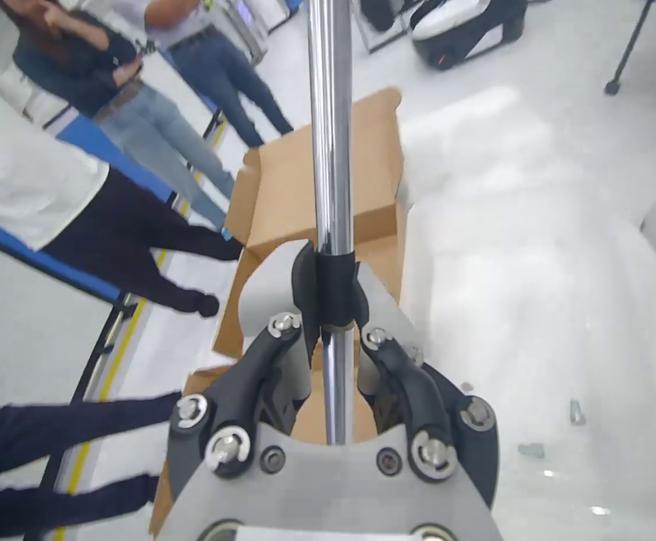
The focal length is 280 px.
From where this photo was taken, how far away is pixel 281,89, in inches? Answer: 109.1 inches
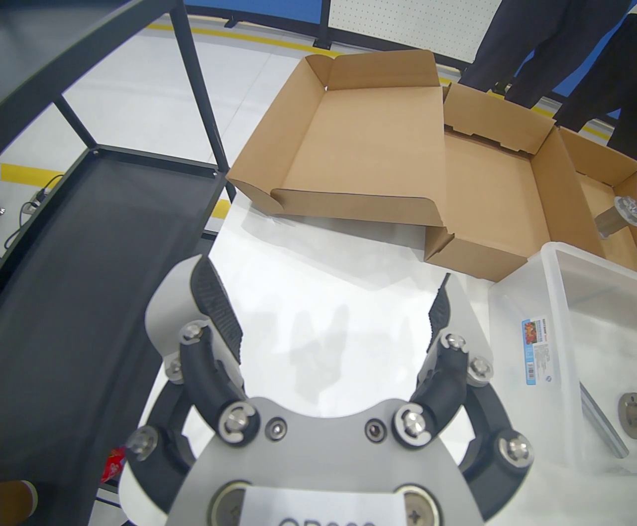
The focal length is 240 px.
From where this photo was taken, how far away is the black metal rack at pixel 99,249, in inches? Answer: 17.8 inches
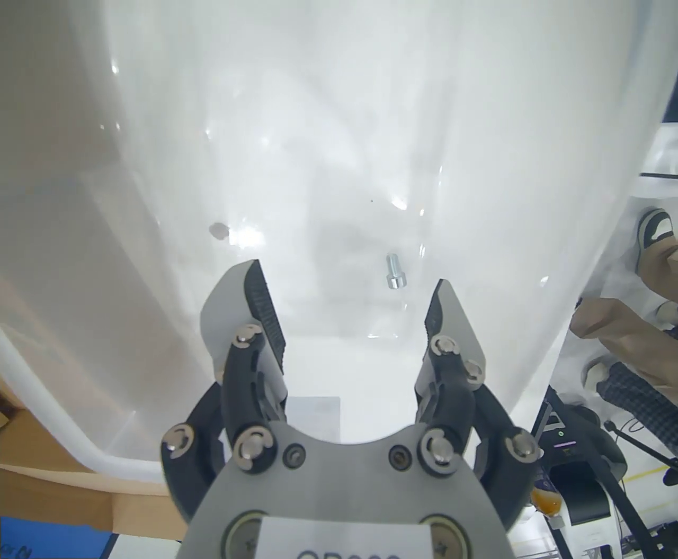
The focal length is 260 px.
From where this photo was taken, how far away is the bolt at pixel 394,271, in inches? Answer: 6.8 inches
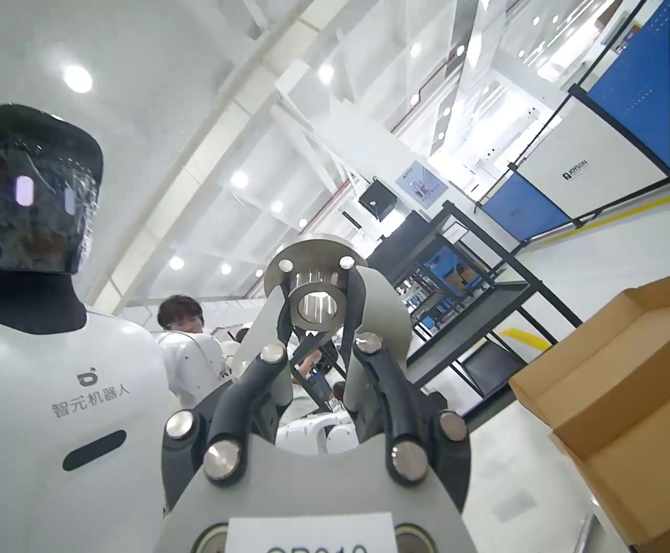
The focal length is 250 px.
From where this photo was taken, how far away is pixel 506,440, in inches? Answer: 20.6 inches
